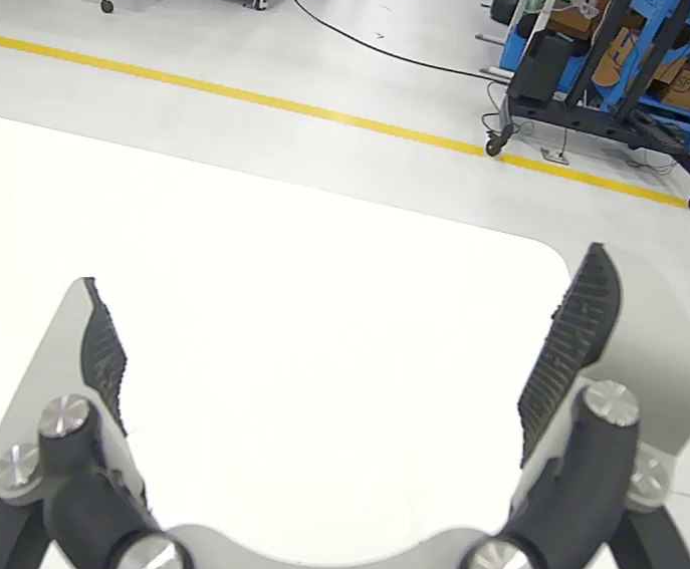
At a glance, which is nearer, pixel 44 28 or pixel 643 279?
pixel 643 279

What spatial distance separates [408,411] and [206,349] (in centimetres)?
14.7

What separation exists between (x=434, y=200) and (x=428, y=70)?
3.752ft

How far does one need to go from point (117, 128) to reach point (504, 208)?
147.2cm

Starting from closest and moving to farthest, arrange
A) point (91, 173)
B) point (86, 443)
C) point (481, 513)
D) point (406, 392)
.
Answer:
1. point (86, 443)
2. point (481, 513)
3. point (406, 392)
4. point (91, 173)

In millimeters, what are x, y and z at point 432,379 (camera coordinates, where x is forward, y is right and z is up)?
(366, 66, -68)

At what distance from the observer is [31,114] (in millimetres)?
1629

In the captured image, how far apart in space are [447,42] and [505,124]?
112.7 cm

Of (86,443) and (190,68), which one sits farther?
(190,68)

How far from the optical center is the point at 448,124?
218.2cm

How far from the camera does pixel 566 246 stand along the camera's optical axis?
1.748m

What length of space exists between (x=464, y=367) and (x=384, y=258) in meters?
0.119

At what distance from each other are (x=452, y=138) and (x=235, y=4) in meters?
1.606

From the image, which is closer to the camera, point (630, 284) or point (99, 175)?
point (630, 284)

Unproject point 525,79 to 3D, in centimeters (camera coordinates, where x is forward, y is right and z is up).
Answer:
(226.0, 87.2, 97.9)

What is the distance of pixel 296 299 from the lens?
385mm

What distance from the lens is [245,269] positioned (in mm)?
393

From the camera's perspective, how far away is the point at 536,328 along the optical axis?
420 mm

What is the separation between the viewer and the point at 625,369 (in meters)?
0.086

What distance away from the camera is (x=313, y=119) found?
197.8 cm

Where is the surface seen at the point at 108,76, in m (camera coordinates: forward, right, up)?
(1.894, -0.983, 0.883)

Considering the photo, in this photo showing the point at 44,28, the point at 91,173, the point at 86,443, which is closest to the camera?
the point at 86,443

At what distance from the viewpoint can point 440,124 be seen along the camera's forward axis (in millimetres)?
2167
